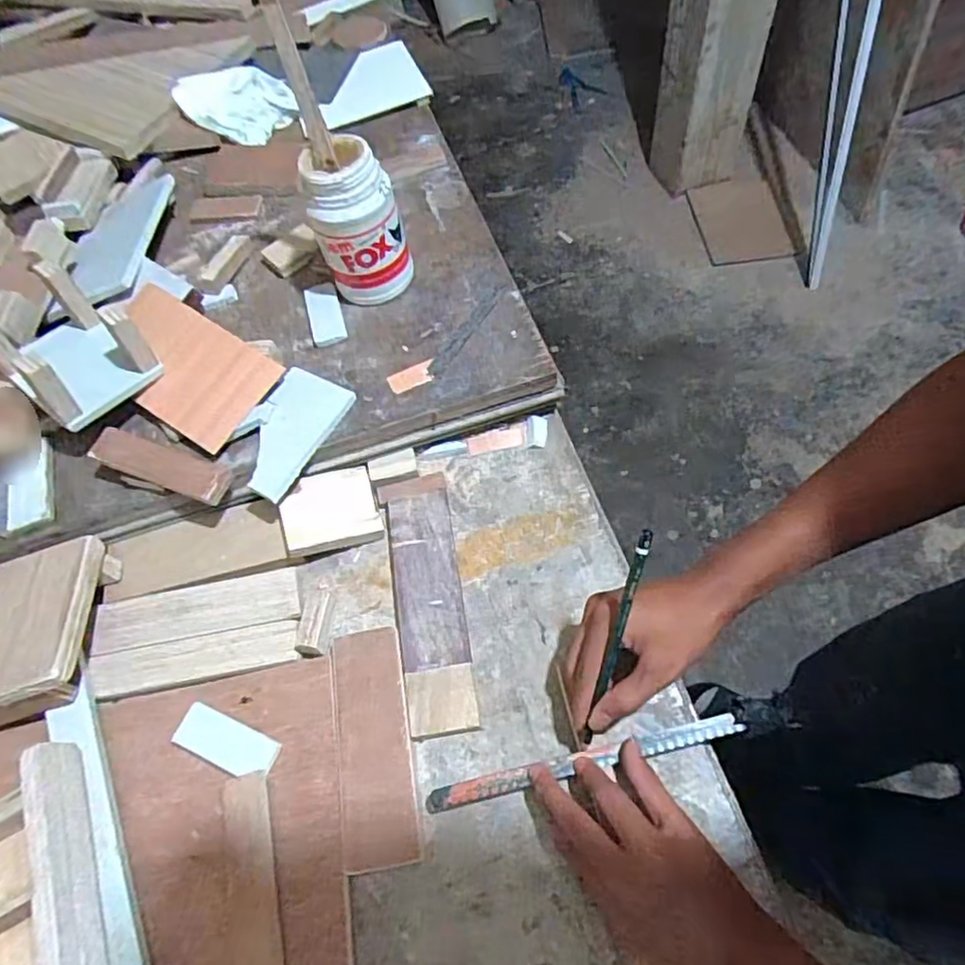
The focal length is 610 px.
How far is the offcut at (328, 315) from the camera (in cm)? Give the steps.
Edge pixels: (317, 286), (332, 345)
Actual size ≈ 5.9 cm
Size in the image = √((332 - 317)² + (345 - 286)²) = 61 px
Depth = focal length · actual size / size in the image = 610 · 5.9 / 61 = 59.0 cm
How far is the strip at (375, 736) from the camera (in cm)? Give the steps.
Edge pixels: (369, 630), (383, 870)
Actual size ≈ 17.3 cm
Size in the image = √((383 - 369)² + (870 - 630)²) = 240 px
Depth = focal length · actual size / size in the image = 610 · 17.3 / 240 = 44.0 cm
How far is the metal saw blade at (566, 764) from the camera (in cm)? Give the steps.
Edge pixels: (425, 803), (740, 722)
Actual size ≈ 22.2 cm
Size in the image = √((740 - 425)² + (803 - 722)²) = 325 px
Depth = focal length · actual size / size in the image = 610 · 22.2 / 325 = 41.7 cm
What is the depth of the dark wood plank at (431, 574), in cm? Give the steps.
Edge pixels: (410, 480), (438, 668)
Actual size ≈ 15.8 cm
Size in the image = √((438 - 410)² + (668 - 480)²) = 190 px
Depth = focal length · actual size / size in the image = 610 · 15.8 / 190 = 50.7 cm
